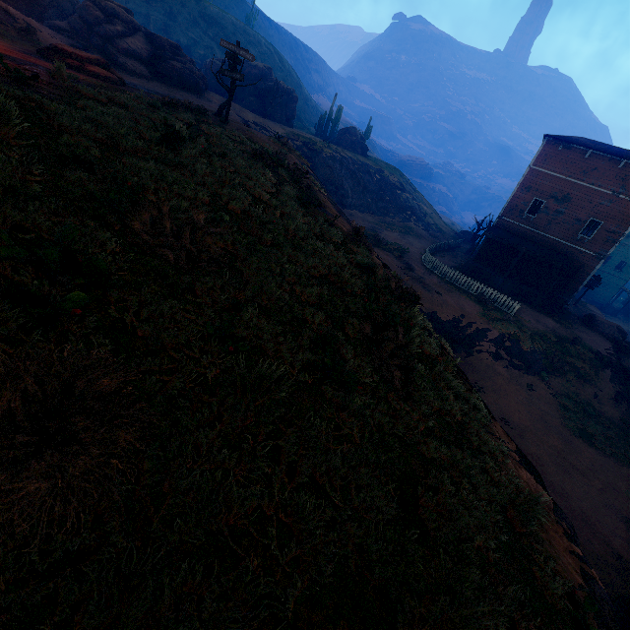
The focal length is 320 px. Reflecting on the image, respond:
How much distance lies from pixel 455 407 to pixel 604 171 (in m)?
27.4

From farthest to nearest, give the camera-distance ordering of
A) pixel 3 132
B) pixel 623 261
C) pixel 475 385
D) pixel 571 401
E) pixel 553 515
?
1. pixel 623 261
2. pixel 571 401
3. pixel 475 385
4. pixel 553 515
5. pixel 3 132

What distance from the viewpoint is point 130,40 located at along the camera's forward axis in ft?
74.1

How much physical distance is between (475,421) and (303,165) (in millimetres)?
15415

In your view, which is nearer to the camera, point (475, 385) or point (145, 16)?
point (475, 385)

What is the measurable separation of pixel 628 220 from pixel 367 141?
65685 mm

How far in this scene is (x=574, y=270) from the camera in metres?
24.5

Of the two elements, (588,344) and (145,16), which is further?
(145,16)

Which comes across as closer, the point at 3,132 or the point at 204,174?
the point at 3,132

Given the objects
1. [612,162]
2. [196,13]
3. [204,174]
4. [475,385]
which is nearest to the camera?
[204,174]

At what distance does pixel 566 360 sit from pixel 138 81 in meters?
33.0

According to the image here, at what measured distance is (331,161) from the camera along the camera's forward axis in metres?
35.3

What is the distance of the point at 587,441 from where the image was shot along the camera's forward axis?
50.8ft

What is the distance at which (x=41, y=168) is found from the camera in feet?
13.1

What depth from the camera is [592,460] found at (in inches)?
561

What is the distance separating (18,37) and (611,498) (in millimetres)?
34295

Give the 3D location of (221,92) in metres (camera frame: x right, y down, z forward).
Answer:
(-11.60, -27.80, 39.28)

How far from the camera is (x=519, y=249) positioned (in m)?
24.4

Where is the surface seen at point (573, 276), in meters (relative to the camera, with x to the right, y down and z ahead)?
(19.96, -3.00, 24.33)

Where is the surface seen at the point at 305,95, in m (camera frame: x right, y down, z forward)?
(-1.91, -44.63, 64.19)

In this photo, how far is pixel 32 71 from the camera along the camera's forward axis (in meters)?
8.35

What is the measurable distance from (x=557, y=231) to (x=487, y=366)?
1457 centimetres

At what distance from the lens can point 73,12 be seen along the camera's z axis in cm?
2617
